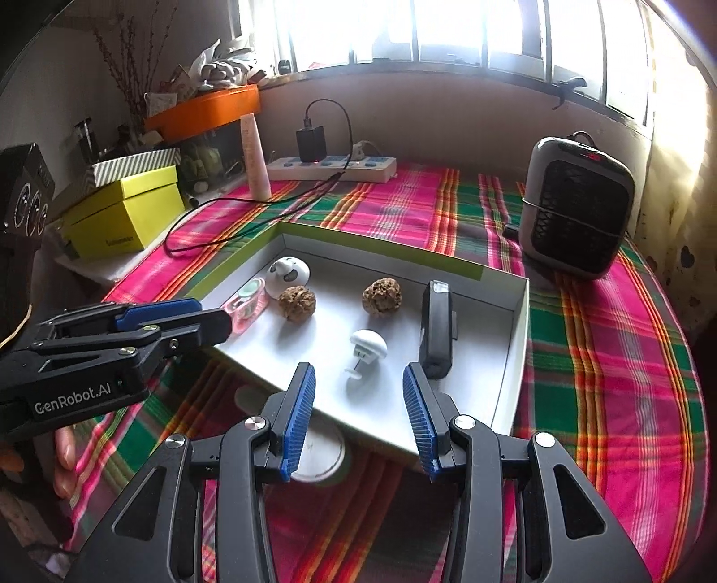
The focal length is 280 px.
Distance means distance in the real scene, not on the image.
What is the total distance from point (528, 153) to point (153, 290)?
67.0 centimetres

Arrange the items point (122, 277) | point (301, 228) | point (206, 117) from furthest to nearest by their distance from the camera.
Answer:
point (206, 117) > point (122, 277) > point (301, 228)

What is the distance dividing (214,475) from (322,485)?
8.4cm

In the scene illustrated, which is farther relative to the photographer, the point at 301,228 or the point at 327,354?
the point at 301,228

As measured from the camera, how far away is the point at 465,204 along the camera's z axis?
1.140 ft

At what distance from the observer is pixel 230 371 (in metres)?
0.184

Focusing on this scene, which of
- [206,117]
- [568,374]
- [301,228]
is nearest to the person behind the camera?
[568,374]

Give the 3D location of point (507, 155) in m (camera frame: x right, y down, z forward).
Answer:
(0.303, -0.291, 0.436)

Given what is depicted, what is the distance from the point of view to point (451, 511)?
0.358 ft

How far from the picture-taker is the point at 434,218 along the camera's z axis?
1.035 ft

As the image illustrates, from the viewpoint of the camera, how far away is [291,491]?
125 mm

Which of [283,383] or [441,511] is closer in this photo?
[441,511]

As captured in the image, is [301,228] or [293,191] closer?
[301,228]

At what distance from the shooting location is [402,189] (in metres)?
0.391

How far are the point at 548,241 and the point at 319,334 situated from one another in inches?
9.13

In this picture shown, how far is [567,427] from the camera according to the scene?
127 millimetres

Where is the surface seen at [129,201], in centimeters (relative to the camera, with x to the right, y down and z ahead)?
(-35.7, -15.8, 30.4)

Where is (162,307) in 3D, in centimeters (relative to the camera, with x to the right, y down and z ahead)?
(-11.8, 0.4, 13.9)

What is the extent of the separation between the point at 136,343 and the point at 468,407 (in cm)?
17.8

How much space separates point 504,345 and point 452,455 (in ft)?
0.450

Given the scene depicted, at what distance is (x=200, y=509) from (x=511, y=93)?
25.61 inches

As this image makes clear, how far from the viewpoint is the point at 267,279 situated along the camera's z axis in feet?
0.767

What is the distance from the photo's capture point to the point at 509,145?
422mm
